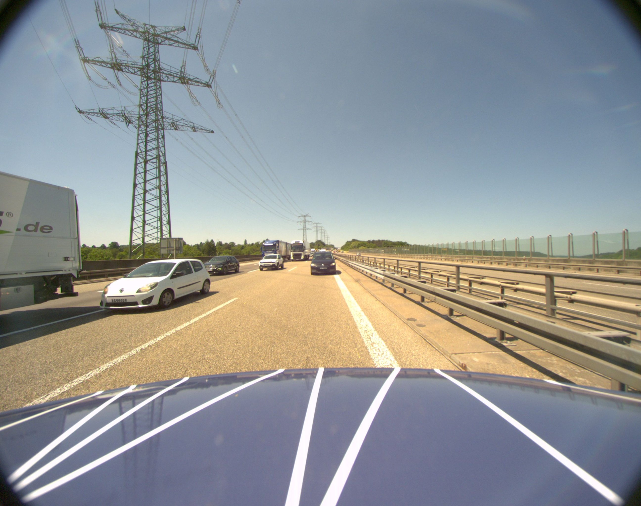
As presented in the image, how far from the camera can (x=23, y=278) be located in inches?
219

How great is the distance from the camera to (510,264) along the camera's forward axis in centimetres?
2862

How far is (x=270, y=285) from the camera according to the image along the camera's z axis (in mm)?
11625

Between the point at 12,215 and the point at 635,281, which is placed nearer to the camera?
the point at 12,215

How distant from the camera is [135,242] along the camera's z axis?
50404 mm

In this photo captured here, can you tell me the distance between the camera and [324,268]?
1475 cm

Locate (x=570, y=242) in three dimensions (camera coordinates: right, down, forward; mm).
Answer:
(24423, -1244, 22113)

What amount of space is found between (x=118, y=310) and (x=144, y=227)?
6327 centimetres

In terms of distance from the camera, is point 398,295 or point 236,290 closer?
point 398,295

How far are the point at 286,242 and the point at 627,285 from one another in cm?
4256

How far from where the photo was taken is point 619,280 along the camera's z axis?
1543 cm

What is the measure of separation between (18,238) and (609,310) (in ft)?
41.6

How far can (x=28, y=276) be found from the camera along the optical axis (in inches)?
223

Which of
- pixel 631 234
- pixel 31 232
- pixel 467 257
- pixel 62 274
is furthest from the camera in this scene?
pixel 467 257

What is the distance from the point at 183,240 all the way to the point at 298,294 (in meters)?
21.5

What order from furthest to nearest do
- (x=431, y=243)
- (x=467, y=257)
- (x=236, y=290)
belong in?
(x=431, y=243) → (x=467, y=257) → (x=236, y=290)

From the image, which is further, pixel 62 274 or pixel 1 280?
pixel 62 274

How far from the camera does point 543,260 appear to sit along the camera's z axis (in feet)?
80.7

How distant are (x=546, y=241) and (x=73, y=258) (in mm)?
36740

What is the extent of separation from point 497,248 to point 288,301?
3566 centimetres

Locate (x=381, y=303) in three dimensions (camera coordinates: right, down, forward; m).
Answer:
(1.82, 1.47, 6.87)

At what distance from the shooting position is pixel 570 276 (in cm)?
1748

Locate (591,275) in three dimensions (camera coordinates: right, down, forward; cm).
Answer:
(2246, 167, 1876)
